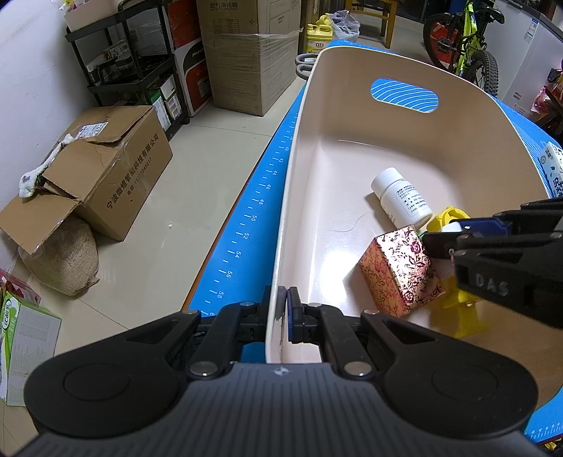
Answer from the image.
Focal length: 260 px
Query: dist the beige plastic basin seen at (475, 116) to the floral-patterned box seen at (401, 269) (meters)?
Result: 0.210 meters.
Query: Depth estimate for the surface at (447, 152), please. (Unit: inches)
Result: 10.7 inches.
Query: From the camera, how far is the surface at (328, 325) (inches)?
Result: 3.3 inches.
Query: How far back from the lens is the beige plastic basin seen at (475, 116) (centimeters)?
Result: 21.6 centimeters.
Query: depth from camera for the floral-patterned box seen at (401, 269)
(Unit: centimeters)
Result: 16.7 centimeters.
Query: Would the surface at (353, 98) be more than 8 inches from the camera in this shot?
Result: Yes.
